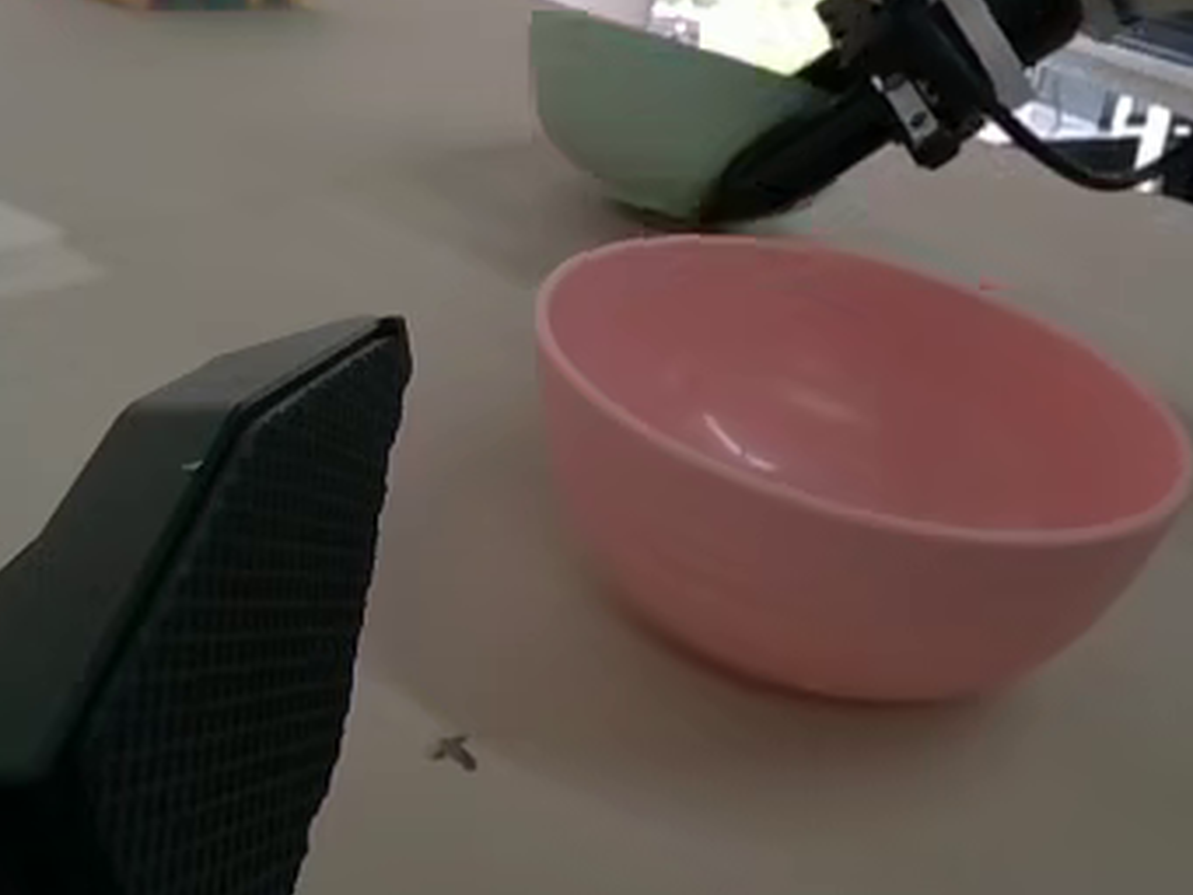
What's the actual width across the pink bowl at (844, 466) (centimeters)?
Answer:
about 11.0cm
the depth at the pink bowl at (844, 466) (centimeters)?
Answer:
about 33.6cm
